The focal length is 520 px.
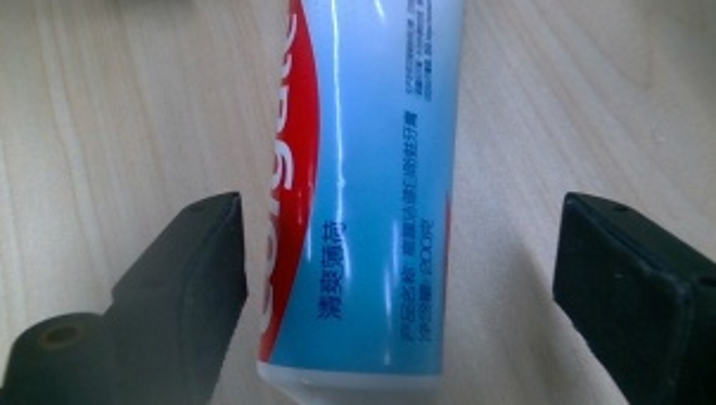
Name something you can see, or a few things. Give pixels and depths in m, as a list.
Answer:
- tube [375, 150]: 0.101 m

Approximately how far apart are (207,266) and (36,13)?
5.48 inches

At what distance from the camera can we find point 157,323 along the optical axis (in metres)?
0.066

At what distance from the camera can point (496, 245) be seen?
0.130 m

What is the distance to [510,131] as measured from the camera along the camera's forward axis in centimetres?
13.7

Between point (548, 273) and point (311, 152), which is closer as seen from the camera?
point (311, 152)

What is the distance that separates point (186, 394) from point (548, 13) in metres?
0.133

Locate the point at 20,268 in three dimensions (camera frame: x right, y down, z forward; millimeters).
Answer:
(-94, 19, 143)

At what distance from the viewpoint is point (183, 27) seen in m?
0.157

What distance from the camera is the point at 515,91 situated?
139mm

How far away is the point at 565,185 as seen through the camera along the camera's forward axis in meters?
0.132

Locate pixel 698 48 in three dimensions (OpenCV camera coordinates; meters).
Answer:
(0.090, -0.041, 0.136)

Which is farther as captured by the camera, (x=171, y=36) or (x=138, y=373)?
(x=171, y=36)

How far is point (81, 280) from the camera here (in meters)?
0.140

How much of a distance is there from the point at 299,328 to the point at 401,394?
0.023 meters

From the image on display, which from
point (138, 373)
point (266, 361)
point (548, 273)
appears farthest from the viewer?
point (548, 273)

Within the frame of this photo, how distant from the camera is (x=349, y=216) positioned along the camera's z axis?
9.7 centimetres

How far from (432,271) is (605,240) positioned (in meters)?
0.033
